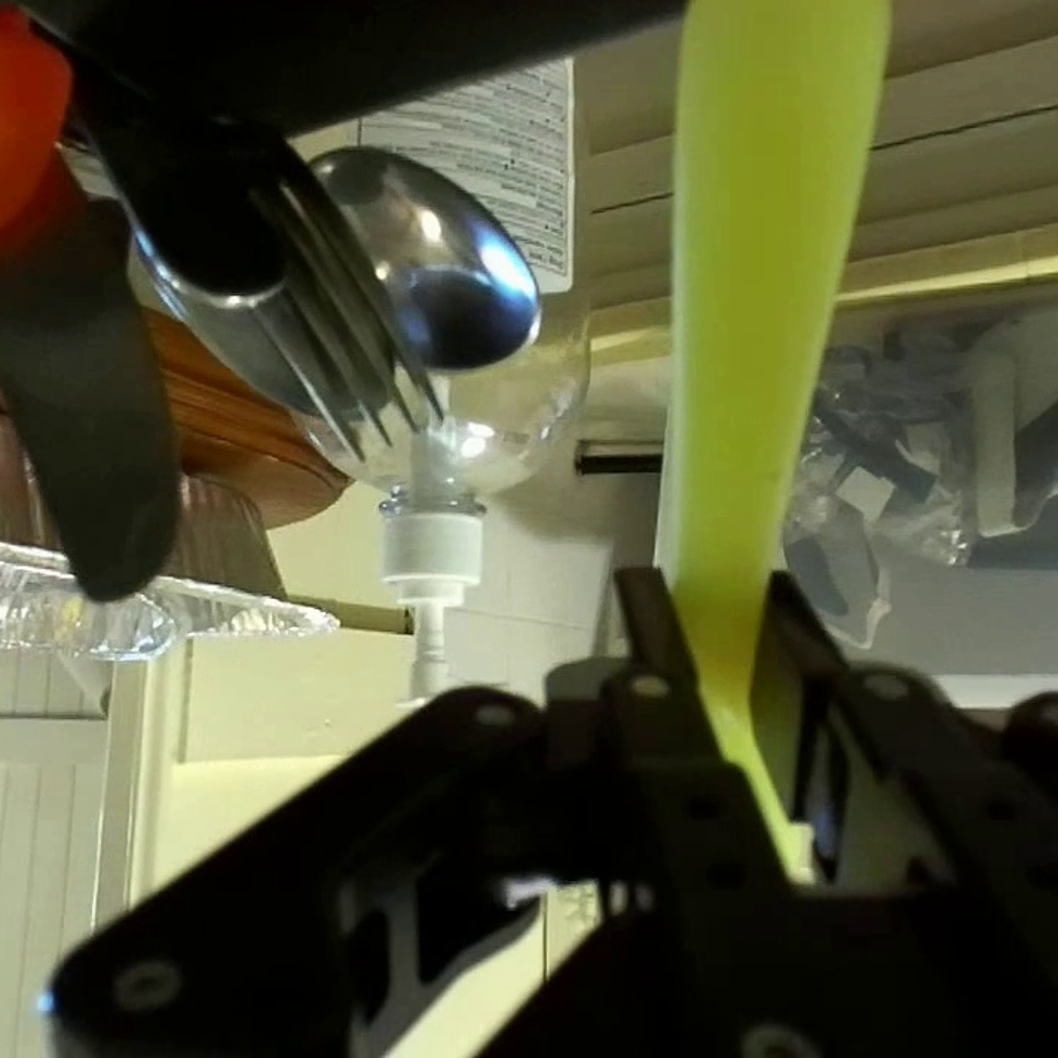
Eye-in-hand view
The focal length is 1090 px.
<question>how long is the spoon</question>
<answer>0.046 m, roughly.</answer>
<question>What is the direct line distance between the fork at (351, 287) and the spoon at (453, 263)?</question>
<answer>roughly 0.021 m</answer>
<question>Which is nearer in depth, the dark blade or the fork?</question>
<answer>The dark blade is nearer the lens.</answer>
